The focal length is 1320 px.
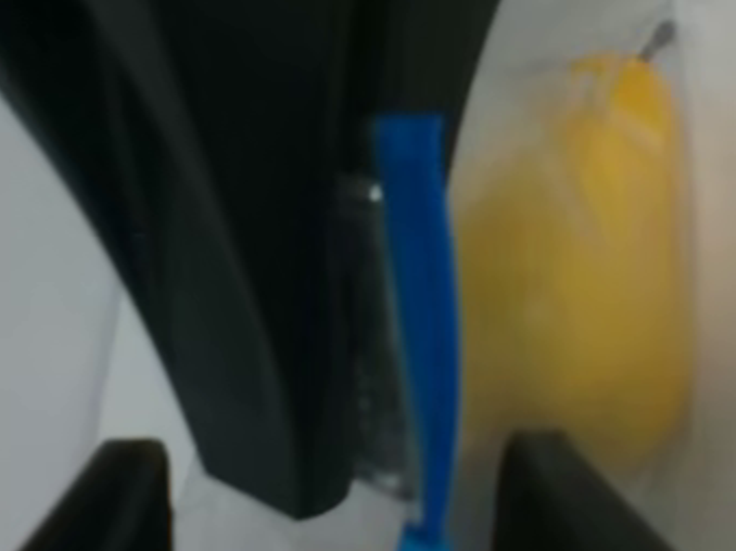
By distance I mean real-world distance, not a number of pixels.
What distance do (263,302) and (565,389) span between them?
12.5cm

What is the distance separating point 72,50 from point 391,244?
0.04 meters

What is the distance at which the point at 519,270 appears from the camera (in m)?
0.24

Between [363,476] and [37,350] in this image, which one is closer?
[363,476]

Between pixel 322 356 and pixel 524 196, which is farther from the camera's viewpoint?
pixel 524 196

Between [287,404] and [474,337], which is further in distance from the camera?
[474,337]

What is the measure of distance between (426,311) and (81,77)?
45 millimetres

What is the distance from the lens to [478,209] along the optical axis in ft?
0.79

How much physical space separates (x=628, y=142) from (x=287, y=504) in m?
0.12

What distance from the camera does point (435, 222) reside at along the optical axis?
0.14 m

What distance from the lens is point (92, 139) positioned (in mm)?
145

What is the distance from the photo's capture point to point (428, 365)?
14.2cm

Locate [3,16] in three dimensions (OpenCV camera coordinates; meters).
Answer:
(-0.038, -0.027, 0.134)

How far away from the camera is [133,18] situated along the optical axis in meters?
0.11

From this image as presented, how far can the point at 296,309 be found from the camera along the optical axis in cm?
14.0

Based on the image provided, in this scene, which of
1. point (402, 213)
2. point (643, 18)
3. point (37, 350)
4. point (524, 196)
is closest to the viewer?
point (402, 213)

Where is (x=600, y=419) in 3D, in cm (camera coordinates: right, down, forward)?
(4.4, 2.7, 25.6)

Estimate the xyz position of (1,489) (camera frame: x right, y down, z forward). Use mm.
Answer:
(-148, 86, 533)

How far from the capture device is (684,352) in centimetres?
26.5

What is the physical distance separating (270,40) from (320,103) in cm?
1.0

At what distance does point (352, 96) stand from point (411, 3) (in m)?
0.01

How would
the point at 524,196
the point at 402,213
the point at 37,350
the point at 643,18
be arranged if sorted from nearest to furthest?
the point at 402,213 → the point at 524,196 → the point at 643,18 → the point at 37,350

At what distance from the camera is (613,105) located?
246mm
